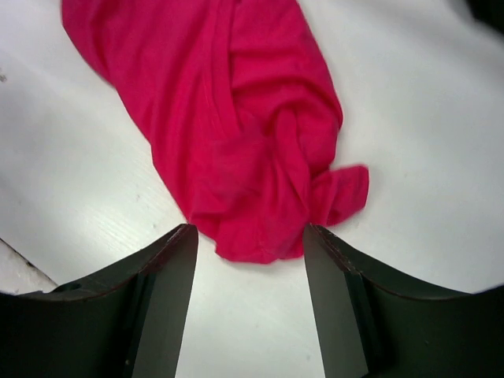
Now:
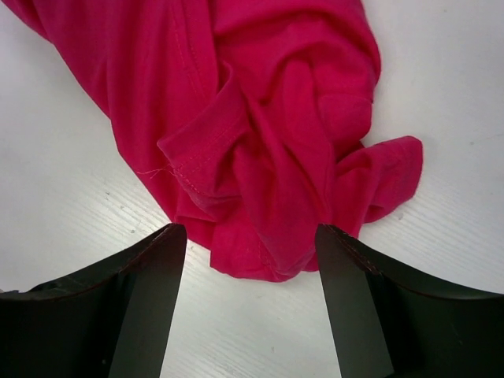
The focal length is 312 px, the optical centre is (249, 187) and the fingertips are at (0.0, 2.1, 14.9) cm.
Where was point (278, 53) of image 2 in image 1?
[273, 104]
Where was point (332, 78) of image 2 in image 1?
[309, 123]
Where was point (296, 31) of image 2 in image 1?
[286, 91]
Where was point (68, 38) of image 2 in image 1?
[127, 83]
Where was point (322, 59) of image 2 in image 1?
[303, 110]
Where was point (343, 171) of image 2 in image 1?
[315, 185]
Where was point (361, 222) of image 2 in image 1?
[324, 222]
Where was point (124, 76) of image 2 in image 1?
[164, 113]
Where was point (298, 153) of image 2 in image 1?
[284, 171]
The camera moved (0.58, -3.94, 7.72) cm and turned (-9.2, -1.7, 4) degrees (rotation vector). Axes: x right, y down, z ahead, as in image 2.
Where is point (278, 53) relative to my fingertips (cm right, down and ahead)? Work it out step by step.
Same point in image 1: (273, 104)
Lens distortion: small
Without the rotation = (273, 104) rotated by (9.2, 1.7, -4) degrees = (276, 45)
Parallax in y = 45 - 53 = -8 px, too small to triangulate
Depth ≈ 19.7 cm
Right of the camera ≈ 1.9 cm
Down from the camera ≈ -8.6 cm
From the fingertips = (right, down, depth) - fingertips = (1.9, -8.6, 19.7) - (0.0, 2.1, 14.9) = (1.9, -10.7, 4.8) cm
Between the fingers? no
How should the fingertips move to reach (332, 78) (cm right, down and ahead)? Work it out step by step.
Same point in image 1: (309, 123)
Lens distortion: small
Without the rotation = (309, 123) rotated by (9.2, 1.7, -4) degrees = (315, 63)
Parallax in x = 315 - 332 = -17 px
Pixels from centre = 315 - 249 = 66 px
Depth = (focal length · move right - pixels from centre · move ahead) / parallax = (312 · 0.58 - 66 · 7.72) / (-17) = (180.96 - 509.52) / (-17) = -328.56 / (-17) = 19.3 cm
Right of the camera = (x - centre x) · depth / focal length = (332 - 249) · 19.3 / 312 = 5.1 cm
Down from the camera = (y - centre y) · depth / focal length = (78 - 187) · 19.3 / 312 = -6.7 cm
From the fingertips = (right, down, depth) - fingertips = (5.1, -6.7, 19.3) - (0.0, 2.1, 14.9) = (5.1, -8.8, 4.4) cm
Between the fingers? no
